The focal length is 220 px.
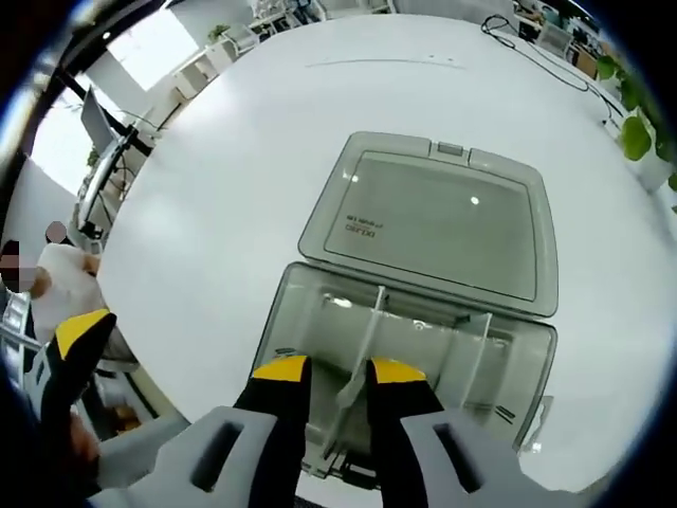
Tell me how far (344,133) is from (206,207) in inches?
7.12

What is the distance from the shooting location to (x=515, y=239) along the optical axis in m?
0.111

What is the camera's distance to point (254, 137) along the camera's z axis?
0.833ft

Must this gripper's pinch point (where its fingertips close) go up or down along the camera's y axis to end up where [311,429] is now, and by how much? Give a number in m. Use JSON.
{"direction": "down", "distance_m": 0.063}

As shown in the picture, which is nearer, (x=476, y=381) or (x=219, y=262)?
(x=476, y=381)

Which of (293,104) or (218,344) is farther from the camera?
(293,104)

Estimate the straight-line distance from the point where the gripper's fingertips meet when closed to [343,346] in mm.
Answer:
20

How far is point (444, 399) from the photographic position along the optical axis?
4.53 inches

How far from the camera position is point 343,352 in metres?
0.143

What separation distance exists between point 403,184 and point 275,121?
0.219 m

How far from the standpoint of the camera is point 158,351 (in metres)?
0.189

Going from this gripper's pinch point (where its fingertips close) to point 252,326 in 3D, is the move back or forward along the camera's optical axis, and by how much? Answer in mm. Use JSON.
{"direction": "forward", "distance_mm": 42}

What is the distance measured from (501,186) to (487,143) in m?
0.082

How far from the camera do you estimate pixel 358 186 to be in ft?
0.497

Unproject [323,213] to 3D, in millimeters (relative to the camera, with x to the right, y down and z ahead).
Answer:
(-10, -30, 144)

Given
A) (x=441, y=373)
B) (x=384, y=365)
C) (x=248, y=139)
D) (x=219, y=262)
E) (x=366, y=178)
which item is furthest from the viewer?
(x=248, y=139)

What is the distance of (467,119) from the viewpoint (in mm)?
182

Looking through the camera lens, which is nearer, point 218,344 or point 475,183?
point 475,183

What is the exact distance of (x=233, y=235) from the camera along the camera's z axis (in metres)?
0.204

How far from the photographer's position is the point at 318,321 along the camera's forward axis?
0.155 metres

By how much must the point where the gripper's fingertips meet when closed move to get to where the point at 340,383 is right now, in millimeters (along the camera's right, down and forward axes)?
(-3, 24, 11)

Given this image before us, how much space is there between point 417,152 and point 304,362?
0.160 metres

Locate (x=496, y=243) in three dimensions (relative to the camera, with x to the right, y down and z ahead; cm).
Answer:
(9.8, -0.9, 11.5)

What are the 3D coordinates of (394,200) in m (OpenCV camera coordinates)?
(0.036, -0.039, 0.142)

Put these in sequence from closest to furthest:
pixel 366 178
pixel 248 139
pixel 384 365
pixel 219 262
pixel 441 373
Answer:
pixel 384 365
pixel 441 373
pixel 366 178
pixel 219 262
pixel 248 139

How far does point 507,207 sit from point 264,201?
209 mm

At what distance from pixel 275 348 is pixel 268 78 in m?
0.487
